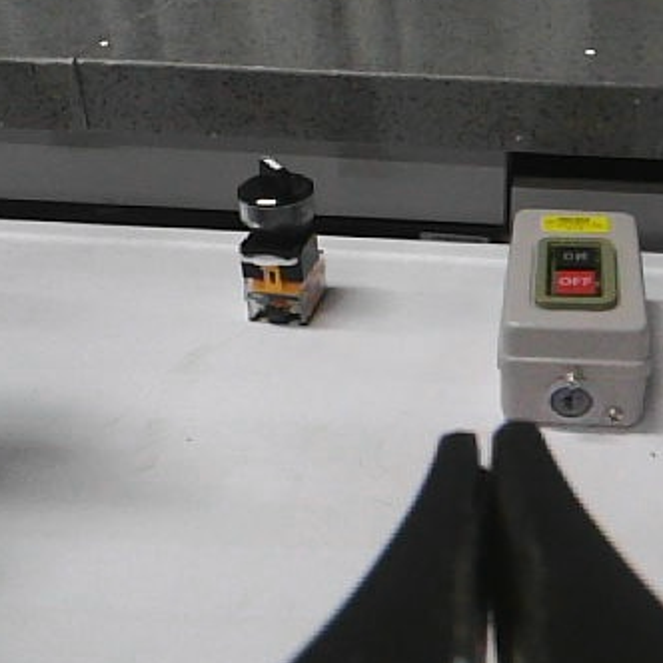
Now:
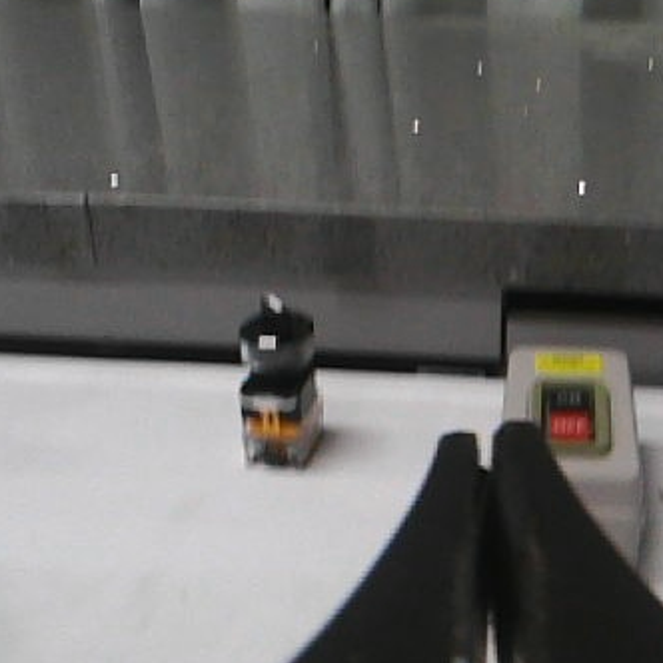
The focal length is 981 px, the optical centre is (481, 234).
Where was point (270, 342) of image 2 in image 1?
[269, 203]
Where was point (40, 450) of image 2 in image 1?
[41, 309]
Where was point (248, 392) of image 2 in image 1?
[248, 252]
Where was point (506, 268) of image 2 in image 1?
[511, 131]
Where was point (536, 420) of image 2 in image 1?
[541, 275]
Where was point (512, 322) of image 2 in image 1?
[517, 184]
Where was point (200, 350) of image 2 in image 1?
[200, 212]
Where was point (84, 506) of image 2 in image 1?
[87, 361]
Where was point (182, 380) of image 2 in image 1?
[183, 245]
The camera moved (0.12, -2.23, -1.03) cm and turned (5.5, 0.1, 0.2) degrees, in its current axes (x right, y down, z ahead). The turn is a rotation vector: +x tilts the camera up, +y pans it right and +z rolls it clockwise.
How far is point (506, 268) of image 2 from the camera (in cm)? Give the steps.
In image 1: (511, 131)
Lens distortion: small
Corrected for the turn = (511, 131) rotated by (-5.5, -0.1, -0.2) degrees = (509, 225)
Shift in y = 225 − 268 = -43 px
Pixels from centre = 225 − 234 = -9 px
Depth = (focal length × move down − pixels from centre × move ahead) / shift = (981 × (-2.23) − (-9) × (-1.03)) / (-43) = (-2187.63 − 9.27) / (-43) = -2196.9 / (-43) = 51.1 cm
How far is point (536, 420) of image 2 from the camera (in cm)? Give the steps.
In image 1: (541, 275)
Lens distortion: small
Corrected for the turn = (541, 275) rotated by (-5.5, -0.1, -0.2) degrees = (540, 370)
Shift in y = 370 − 420 = -50 px
Pixels from centre = 370 − 234 = 136 px
Depth = (focal length × move down − pixels from centre × move ahead) / shift = (981 × (-2.23) − 136 × (-1.03)) / (-50) = (-2187.63 − (-140.08)) / (-50) = -2047.55 / (-50) = 41.0 cm
